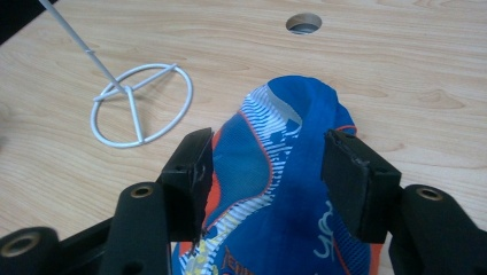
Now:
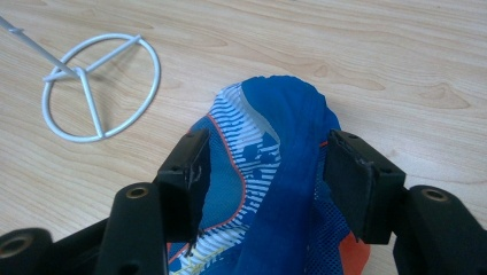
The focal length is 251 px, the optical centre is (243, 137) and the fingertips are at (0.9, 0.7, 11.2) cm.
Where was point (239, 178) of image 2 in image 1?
[266, 161]
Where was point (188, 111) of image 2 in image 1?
[217, 120]
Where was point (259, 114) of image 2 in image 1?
[284, 102]
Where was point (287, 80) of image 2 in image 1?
[307, 78]
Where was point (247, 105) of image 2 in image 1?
[273, 98]
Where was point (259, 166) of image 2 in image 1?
[283, 149]
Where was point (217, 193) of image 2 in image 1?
[247, 175]
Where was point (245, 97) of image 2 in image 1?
[271, 92]
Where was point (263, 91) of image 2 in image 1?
[288, 85]
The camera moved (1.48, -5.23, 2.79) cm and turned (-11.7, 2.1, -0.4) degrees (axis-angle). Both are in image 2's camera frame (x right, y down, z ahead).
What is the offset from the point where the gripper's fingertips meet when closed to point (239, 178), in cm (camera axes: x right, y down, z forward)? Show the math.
In image 1: (266, 161)
Lens distortion: small
With the camera's turn undone = (266, 161) rotated by (11.7, -2.1, 0.4) degrees = (257, 110)
Shift in y = 110 − 178 = -68 px
Pixels from centre = 110 − 137 = -27 px
Depth = (focal length × move down − pixels from centre × move ahead) / shift = (251 × (-5.23) − (-27) × 2.79) / (-68) = (-1312.73 − (-75.33)) / (-68) = -1237.4 / (-68) = 18.2 cm
Right of the camera = (x − centre x) × depth / focal length = (239 − 243) × 18.2 / 251 = -0.3 cm
Down from the camera = (y − centre y) × depth / focal length = (178 − 137) × 18.2 / 251 = 3.0 cm
From the fingertips = (right, down, depth) − fingertips = (-0.3, 3.0, 18.2) − (0.9, 0.7, 11.2) = (-1.2, 2.3, 7.0) cm
If I closed now, would that point be between the fingertips? no
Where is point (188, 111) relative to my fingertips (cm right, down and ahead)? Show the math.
In image 1: (217, 120)
Lens distortion: small
With the camera's turn undone = (217, 120) rotated by (11.7, -2.1, 0.4) degrees = (207, 67)
Shift in y = 67 − 111 = -44 px
Pixels from centre = 67 − 137 = -70 px
Depth = (focal length × move down − pixels from centre × move ahead) / shift = (251 × (-5.23) − (-70) × 2.79) / (-44) = (-1312.73 − (-195.3)) / (-44) = -1117.43 / (-44) = 25.4 cm
Right of the camera = (x − centre x) × depth / focal length = (188 − 243) × 25.4 / 251 = -5.6 cm
Down from the camera = (y − centre y) × depth / focal length = (111 − 137) × 25.4 / 251 = -2.6 cm
From the fingertips = (right, down, depth) − fingertips = (-5.6, -2.6, 25.4) − (0.9, 0.7, 11.2) = (-6.5, -3.3, 14.2) cm
If I closed now, would that point be between the fingertips? no
